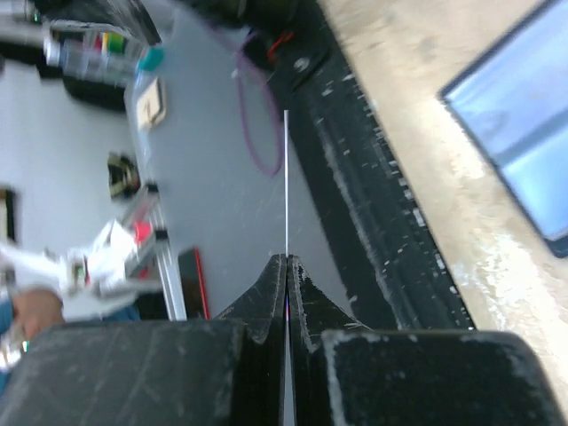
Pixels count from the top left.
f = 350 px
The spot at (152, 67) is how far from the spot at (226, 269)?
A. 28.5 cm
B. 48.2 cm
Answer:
B.
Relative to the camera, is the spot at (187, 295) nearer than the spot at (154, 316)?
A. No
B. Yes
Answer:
B.
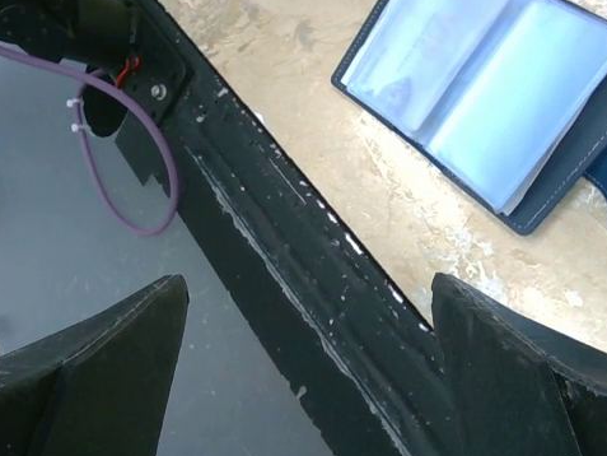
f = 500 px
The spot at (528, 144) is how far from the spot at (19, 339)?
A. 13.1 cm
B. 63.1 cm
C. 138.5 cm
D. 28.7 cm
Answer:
B.
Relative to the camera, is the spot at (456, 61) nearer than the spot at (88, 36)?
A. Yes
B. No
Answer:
A.
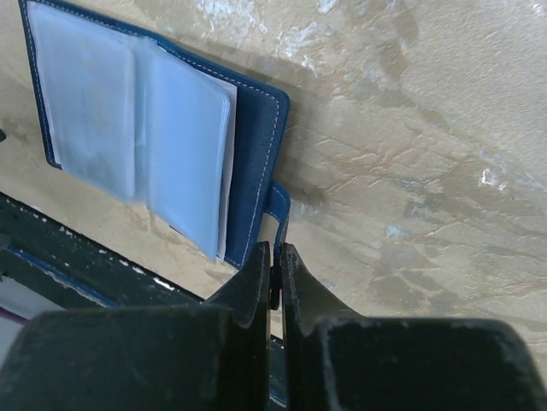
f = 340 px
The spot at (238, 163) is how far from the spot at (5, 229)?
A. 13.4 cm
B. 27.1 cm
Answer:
B.
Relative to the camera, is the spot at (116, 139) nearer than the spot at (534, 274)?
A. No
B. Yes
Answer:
A.
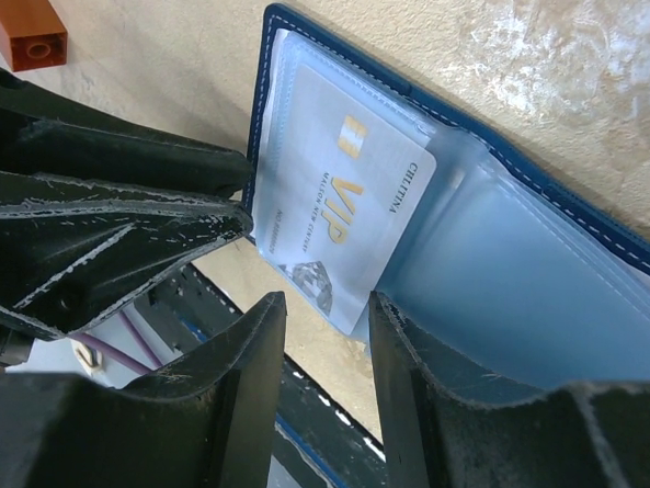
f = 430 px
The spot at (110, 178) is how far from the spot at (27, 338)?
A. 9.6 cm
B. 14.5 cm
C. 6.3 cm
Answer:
C.
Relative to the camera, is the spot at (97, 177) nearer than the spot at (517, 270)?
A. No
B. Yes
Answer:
A.
